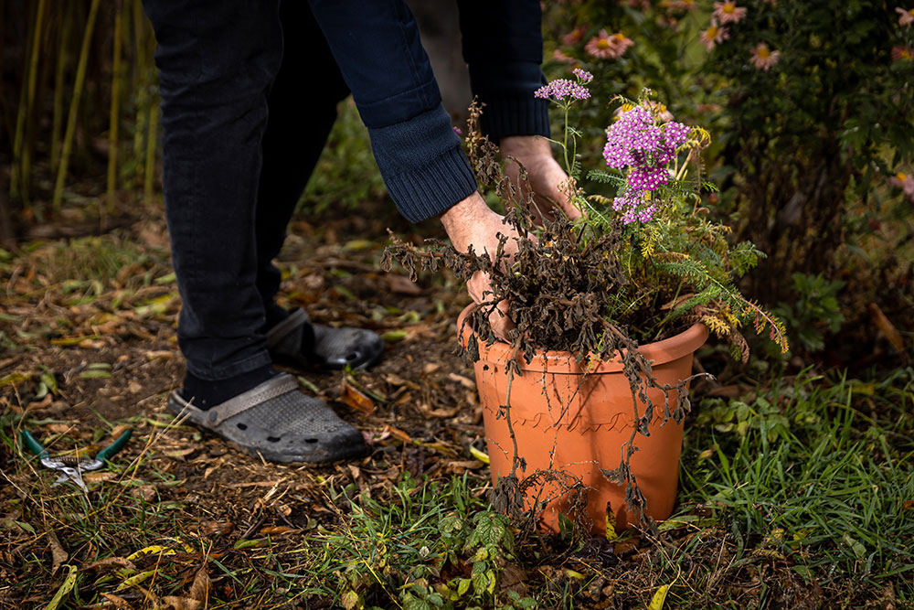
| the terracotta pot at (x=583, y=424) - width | 25cm |
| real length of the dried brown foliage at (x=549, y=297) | 50cm |
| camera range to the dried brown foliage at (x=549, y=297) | 119cm |
